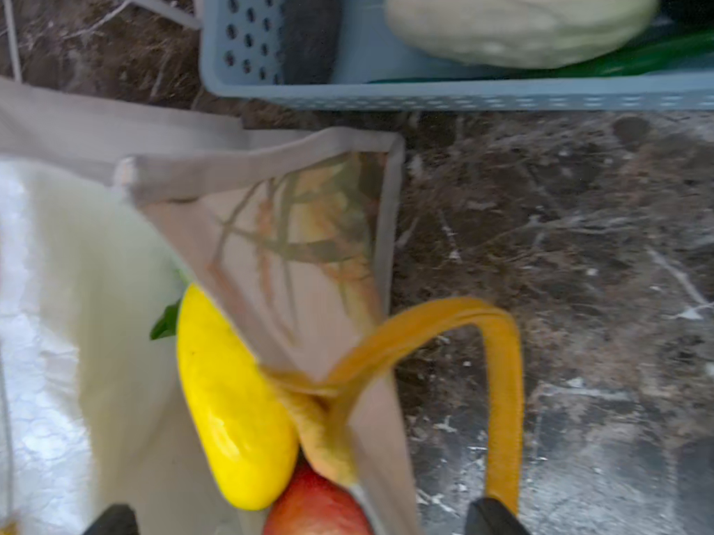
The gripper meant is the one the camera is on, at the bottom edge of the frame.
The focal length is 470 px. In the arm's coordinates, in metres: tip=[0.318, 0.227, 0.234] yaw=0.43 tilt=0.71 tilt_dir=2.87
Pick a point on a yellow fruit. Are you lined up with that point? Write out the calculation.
Yellow fruit: pixel (246, 430)
Spot straight below the gripper: (503, 338)
Offset right in the picture: about -0.099 m
Offset up in the picture: about -0.034 m
Picture right, in the arm's axes = (cos(yaw), sin(yaw)) = (cos(0.43), sin(0.43)) = (0.909, 0.417)
Picture up, in the arm's axes = (-sin(yaw), cos(yaw)) = (-0.417, 0.909)
Move = offset right * picture right + offset up * picture up = -0.099 * (0.909, 0.417) + (-0.034) * (-0.417, 0.909) = (-0.076, -0.072) m
New position = tip + move = (0.318, 0.227) + (-0.076, -0.072) = (0.242, 0.155) m
Length of the move = sqrt((-0.076)^2 + (-0.072)^2) = 0.105 m
Lined up (within 0.02 m)? 0.105 >= 0.02, so no
